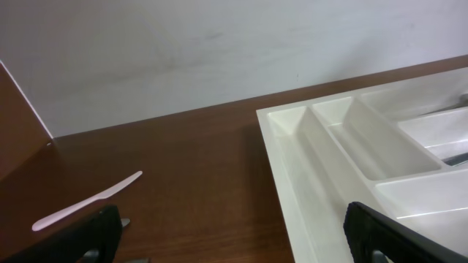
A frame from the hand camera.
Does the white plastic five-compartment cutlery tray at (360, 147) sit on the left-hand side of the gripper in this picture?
No
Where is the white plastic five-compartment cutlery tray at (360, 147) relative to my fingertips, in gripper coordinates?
7.7 in to the right, 4.4 in down and 9.8 in forward
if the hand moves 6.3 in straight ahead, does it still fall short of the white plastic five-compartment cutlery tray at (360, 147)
Yes
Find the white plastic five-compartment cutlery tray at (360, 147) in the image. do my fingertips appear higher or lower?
Lower
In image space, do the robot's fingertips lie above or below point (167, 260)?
Above
